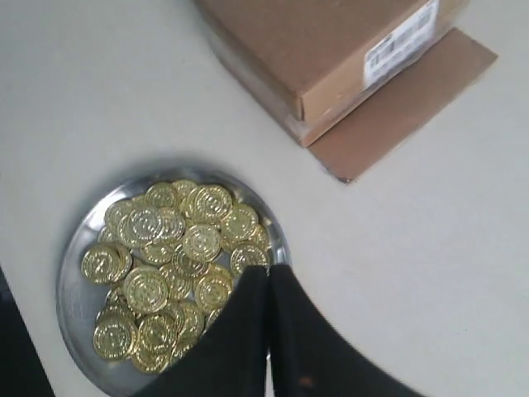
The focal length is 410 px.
the coins at (164, 265) forward offset from the gripper tips along the tool axis - 214 mm
TCP approach distance the white label at (400, 44) - 233 mm
the plate at (73, 289) offset from the jaw tips along pointing direction - 207 mm
the white label at (400, 44) above/below tool axis (wrist cam) - 63 mm up
